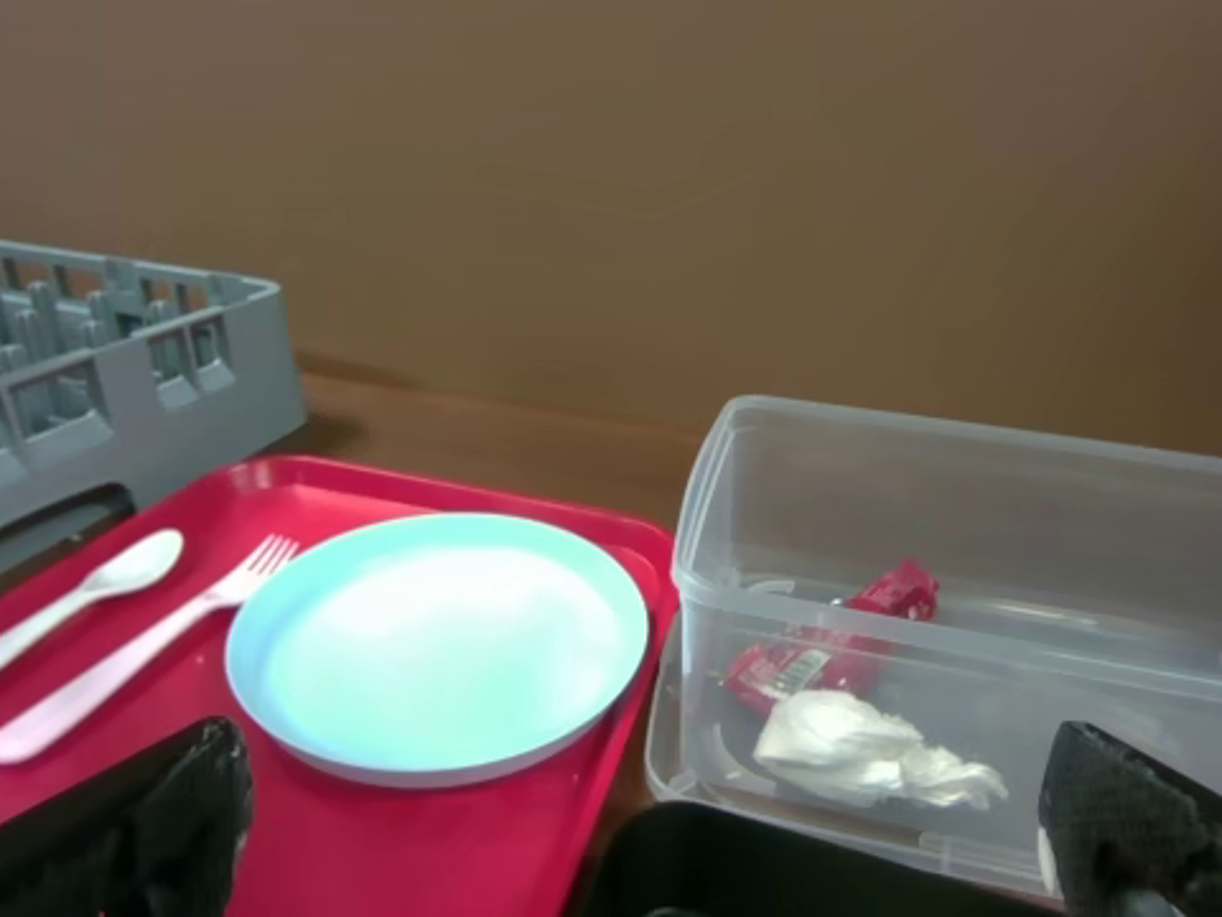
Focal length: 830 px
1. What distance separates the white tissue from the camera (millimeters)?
296 mm
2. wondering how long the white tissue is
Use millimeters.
70 mm
